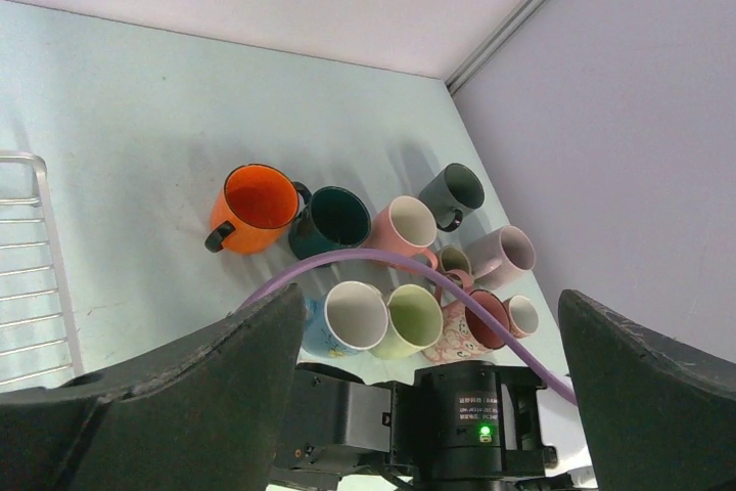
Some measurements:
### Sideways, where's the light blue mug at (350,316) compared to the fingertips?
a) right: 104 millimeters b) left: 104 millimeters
b)

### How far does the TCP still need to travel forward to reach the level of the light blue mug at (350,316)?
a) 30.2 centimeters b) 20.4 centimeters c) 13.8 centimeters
b)

